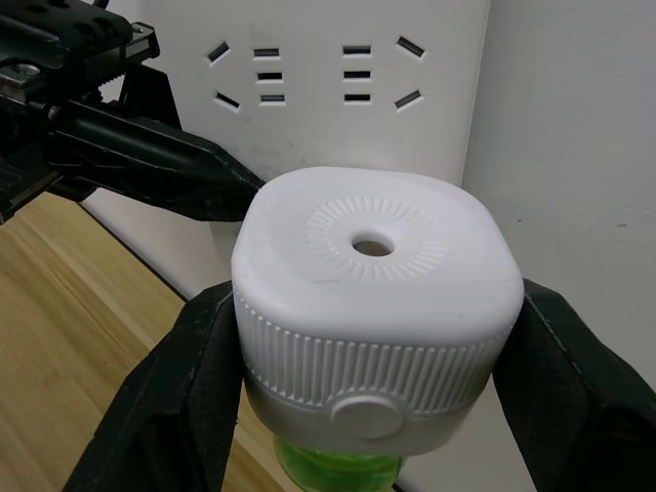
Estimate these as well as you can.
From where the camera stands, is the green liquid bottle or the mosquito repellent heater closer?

the mosquito repellent heater

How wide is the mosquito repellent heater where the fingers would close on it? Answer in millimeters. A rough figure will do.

50 millimetres

